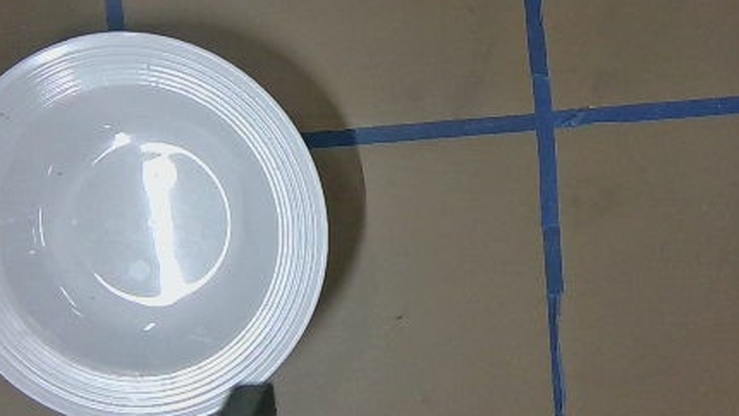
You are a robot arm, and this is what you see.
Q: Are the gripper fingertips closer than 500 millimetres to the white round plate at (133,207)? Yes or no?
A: yes
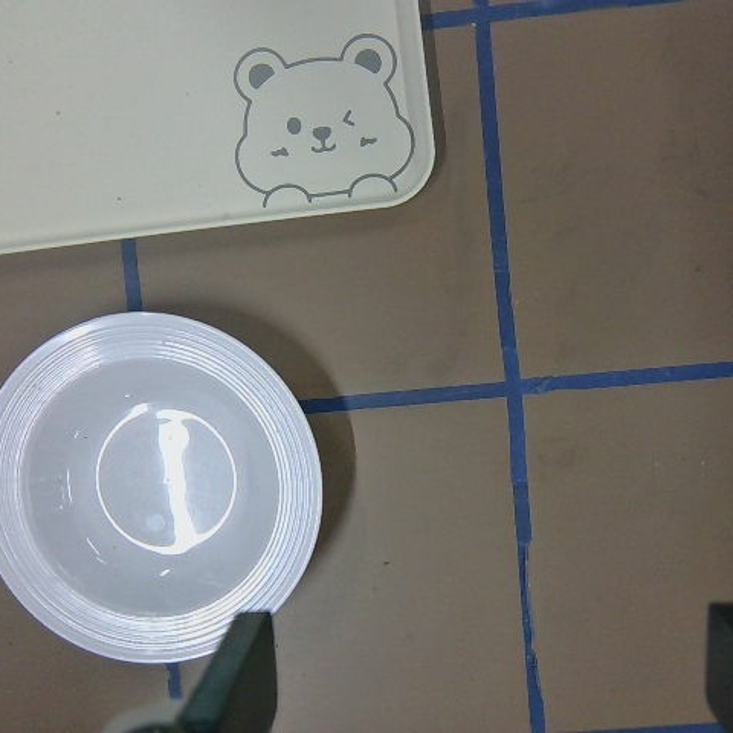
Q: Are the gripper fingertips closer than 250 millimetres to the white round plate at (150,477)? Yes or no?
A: no
